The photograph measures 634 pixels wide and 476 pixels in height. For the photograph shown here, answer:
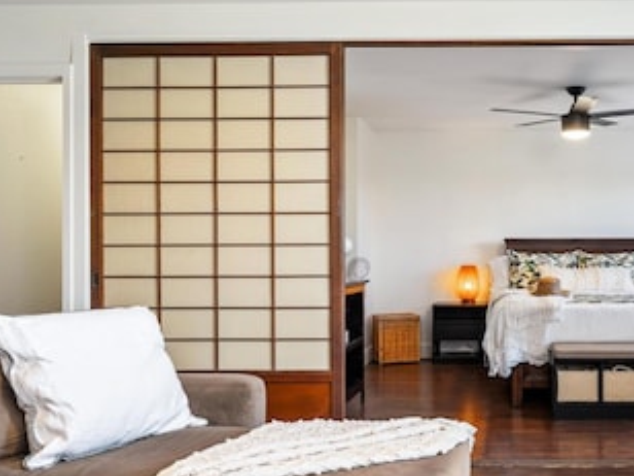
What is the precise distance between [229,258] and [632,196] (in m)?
4.77

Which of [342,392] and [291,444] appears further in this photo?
[342,392]

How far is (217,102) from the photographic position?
153 inches

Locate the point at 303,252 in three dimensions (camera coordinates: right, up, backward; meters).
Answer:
(-0.06, -0.08, -3.79)

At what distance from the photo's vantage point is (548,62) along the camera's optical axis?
15.4 feet

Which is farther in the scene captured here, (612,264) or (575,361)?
(612,264)

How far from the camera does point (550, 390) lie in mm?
4655

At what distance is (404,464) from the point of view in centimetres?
199

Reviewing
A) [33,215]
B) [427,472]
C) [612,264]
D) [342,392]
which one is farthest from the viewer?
[612,264]

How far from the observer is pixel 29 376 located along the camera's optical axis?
7.18 ft

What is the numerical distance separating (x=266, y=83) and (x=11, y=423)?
7.20ft

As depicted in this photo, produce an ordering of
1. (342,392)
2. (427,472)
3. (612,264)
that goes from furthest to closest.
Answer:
(612,264) > (342,392) > (427,472)

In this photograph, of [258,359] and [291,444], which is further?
[258,359]

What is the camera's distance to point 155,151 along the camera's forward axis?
3.92 meters

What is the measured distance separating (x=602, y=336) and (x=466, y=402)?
1.06 m

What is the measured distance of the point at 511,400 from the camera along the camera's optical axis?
492 cm

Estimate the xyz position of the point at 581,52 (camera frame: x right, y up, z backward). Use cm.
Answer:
(170, 119, -442)

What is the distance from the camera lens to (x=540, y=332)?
4778 millimetres

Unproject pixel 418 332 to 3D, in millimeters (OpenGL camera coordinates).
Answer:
(1001, -924, -6812)

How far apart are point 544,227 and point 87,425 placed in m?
5.73

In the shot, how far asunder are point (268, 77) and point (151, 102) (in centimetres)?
64

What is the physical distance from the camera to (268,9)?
3.74 meters

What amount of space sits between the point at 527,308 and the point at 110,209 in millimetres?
2800
